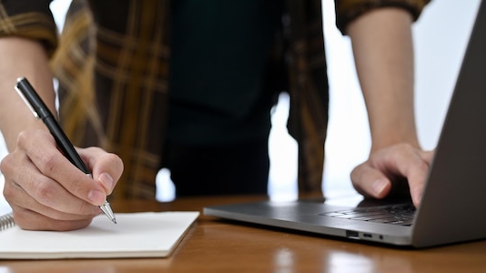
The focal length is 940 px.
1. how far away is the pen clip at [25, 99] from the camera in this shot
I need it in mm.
I'd estimate 791 mm.
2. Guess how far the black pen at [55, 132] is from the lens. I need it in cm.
75.7 cm from the camera.
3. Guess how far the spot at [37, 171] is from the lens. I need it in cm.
Roughly 74.2 cm.
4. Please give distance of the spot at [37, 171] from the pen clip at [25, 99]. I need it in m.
~0.080 m
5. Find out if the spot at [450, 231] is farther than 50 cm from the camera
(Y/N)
Y.
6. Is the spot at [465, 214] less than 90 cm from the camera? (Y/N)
Y.
